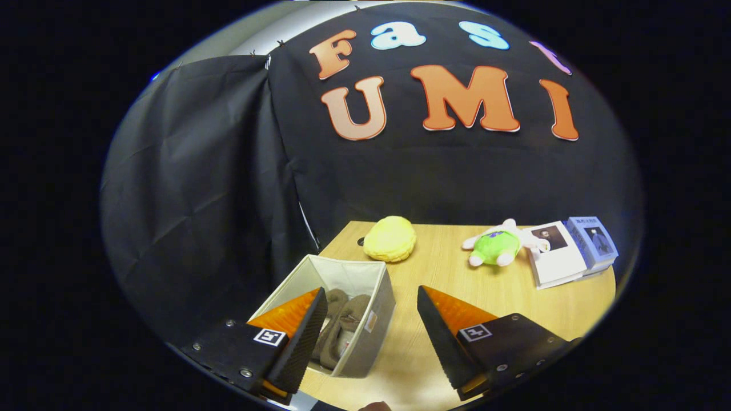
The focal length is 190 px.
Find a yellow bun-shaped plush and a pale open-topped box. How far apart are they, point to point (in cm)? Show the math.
Yellow bun-shaped plush: at (389, 240), depth ~ 51.6 cm
Pale open-topped box: at (358, 277), depth ~ 35.9 cm
Gap in the image plane ~ 9.9 cm
Depth gap = 51.6 - 35.9 = 15.7 cm
Straight-line distance = sqrt(gap in the image plane**2 + depth gap**2) = sqrt(9.9**2 + 15.7**2) = 18.6 cm
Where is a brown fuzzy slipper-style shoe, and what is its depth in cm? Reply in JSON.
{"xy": [354, 310], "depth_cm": 36.7}
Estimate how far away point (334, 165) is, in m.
0.870
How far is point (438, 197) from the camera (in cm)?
71.8
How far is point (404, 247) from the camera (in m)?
0.514
